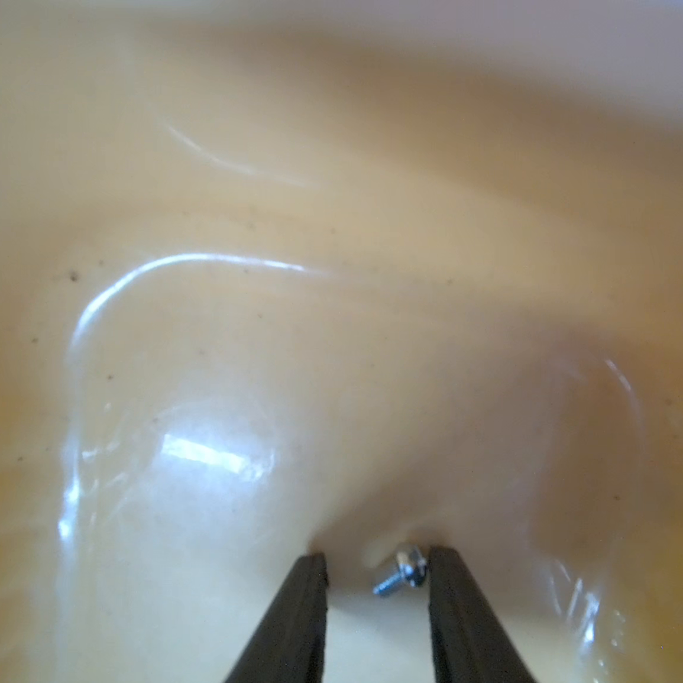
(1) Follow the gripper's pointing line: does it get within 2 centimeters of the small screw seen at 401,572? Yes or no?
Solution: yes
